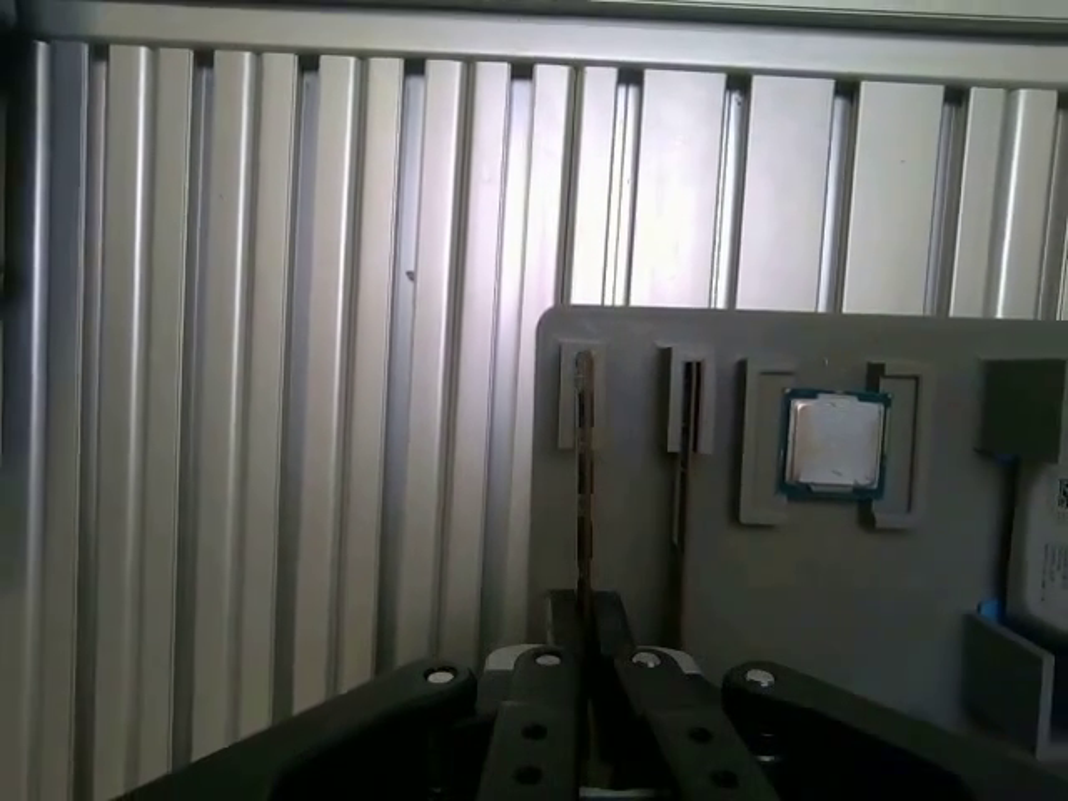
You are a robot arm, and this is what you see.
1. Want the grey parts fixture @ (751, 618) closer to the image centre? Push it from which side, left or right?
A) left B) right
B
2. To drop the processor chip @ (835, 443) out of the shot soonest, which way should the camera pan, right or left?
A) right B) left
B
3. For the processor chip @ (835, 443) to come early in a sideways sweep across the picture, which side should the sweep start on, left or right?
A) right B) left
A
